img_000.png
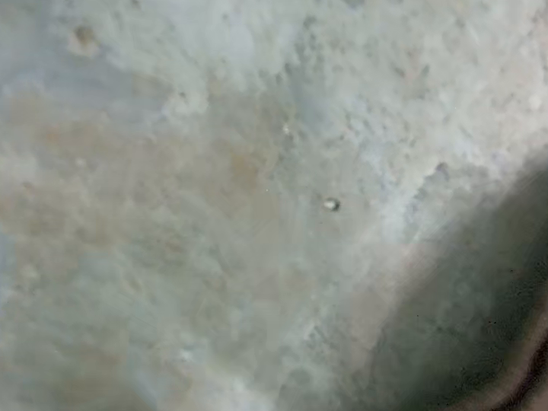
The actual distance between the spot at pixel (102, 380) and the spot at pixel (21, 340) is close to 0.5 inches.
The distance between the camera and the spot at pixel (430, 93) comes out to 3.6 inches.
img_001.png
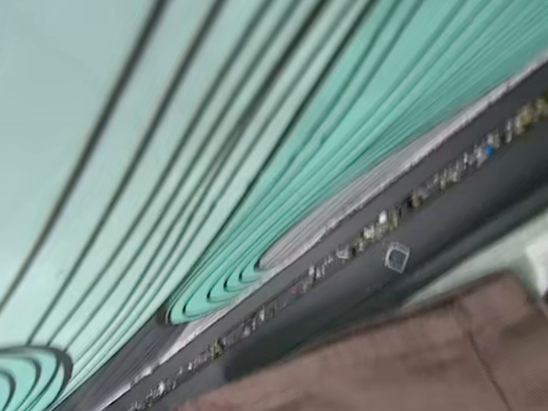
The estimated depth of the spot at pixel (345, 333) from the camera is 9.3 inches.
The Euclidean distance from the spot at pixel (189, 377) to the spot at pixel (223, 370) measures 1.4 inches.
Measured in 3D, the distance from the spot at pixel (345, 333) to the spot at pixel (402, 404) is 1.5 inches.
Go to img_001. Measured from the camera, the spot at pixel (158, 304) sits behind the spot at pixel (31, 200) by 4.6 inches.
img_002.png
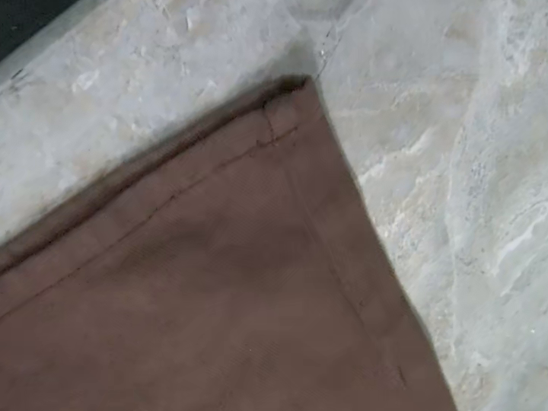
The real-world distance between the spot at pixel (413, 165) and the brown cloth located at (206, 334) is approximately 4.7 inches.
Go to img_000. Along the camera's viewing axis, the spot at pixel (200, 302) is 3.2 inches out.
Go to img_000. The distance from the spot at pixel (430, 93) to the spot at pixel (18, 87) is 2.5 inches.
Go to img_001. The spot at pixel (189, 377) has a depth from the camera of 13.6 inches.
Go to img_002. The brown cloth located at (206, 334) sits 8.5 inches from the camera.
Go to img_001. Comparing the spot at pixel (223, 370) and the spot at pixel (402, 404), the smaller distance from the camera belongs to the spot at pixel (402, 404).
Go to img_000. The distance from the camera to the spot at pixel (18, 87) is 2.7 inches.
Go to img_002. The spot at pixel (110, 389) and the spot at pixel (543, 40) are 10.0 inches apart.
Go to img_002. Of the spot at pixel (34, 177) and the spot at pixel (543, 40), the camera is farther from the spot at pixel (543, 40).
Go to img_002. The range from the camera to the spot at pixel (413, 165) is 9.5 inches.
